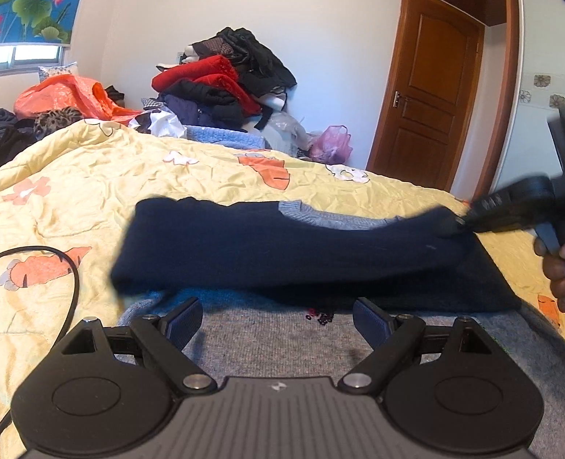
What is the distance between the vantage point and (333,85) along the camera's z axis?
1.999 meters

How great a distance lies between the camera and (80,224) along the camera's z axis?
22.5 cm

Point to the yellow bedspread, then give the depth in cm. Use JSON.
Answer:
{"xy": [100, 183], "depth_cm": 30.4}

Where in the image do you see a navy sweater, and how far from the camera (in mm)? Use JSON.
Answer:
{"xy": [409, 288], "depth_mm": 216}

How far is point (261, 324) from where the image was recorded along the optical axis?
0.165m

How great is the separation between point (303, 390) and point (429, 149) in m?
2.595

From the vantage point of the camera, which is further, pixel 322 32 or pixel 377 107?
pixel 377 107

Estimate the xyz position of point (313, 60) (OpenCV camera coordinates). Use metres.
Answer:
(0.260, -1.381, 1.914)

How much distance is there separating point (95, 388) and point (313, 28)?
8.029ft

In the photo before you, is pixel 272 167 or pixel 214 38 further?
pixel 214 38

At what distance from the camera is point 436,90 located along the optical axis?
1.913 meters

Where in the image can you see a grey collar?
(318,221)

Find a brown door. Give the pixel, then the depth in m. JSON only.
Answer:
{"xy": [431, 95], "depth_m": 1.939}

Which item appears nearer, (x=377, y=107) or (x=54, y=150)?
(x=54, y=150)

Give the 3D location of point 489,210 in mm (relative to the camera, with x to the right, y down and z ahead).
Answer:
(158, -16, 164)

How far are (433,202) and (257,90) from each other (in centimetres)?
142.5

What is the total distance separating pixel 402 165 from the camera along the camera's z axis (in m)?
2.225

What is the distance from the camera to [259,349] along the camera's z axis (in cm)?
14.7

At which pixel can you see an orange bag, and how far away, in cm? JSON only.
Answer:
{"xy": [71, 95], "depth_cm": 55.2}

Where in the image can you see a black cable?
(76, 284)

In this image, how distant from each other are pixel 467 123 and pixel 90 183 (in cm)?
278.3

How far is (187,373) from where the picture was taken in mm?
61

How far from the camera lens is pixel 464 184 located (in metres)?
2.118
